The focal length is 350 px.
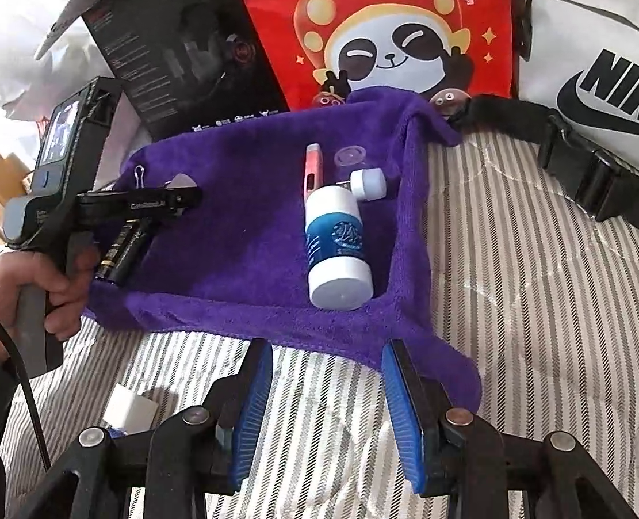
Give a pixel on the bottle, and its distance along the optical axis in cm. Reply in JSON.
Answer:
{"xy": [337, 245], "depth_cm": 19.8}

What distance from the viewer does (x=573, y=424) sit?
13.1 centimetres

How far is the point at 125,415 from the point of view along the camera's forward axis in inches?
7.27

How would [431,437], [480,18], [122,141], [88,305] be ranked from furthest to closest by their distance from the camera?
[122,141] → [88,305] → [480,18] → [431,437]

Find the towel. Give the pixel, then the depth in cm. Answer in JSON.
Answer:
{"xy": [257, 212], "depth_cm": 29.2}

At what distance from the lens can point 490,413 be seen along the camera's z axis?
0.498 ft

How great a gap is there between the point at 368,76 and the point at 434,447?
0.992 ft

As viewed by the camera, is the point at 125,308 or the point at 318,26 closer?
the point at 125,308

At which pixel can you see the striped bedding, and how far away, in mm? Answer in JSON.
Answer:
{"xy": [578, 357], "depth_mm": 150}

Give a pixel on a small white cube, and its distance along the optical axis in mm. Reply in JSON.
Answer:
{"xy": [127, 409], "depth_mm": 187}

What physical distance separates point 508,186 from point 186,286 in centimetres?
26.2

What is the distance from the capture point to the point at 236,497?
161mm

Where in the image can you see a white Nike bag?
(636,97)

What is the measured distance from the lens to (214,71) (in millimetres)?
336

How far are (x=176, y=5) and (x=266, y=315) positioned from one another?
1.058 ft

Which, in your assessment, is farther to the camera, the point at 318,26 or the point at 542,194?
the point at 318,26

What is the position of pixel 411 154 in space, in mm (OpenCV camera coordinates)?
(64, -74, 235)

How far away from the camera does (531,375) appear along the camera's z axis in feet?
0.514

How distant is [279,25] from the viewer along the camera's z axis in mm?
269

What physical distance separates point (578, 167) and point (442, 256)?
0.121 metres

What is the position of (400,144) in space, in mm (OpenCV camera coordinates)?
(64, -92, 267)

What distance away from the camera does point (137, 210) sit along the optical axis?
0.732ft
